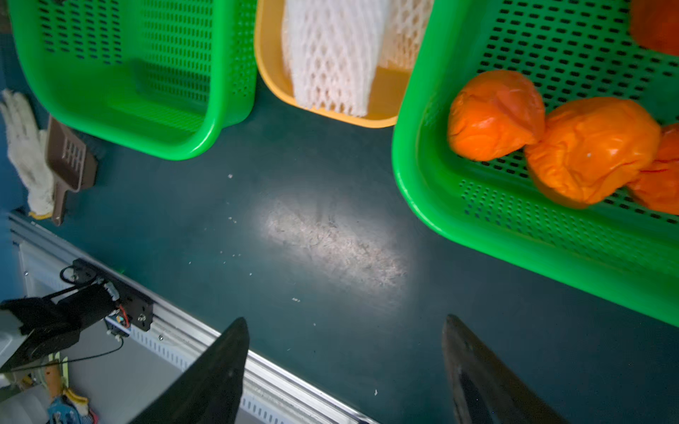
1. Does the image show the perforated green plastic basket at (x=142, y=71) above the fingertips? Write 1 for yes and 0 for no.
1
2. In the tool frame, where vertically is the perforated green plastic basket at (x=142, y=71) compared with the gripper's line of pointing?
Up: 9.0 centimetres
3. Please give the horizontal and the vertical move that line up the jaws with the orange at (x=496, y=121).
Right: 11.0 centimetres, up: 5.9 centimetres
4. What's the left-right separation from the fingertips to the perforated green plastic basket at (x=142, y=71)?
Left: 28.4 centimetres
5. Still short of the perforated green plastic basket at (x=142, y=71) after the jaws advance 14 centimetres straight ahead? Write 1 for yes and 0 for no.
1
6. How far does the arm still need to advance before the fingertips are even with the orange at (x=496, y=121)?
11.3 centimetres
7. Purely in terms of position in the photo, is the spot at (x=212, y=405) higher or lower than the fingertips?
Lower
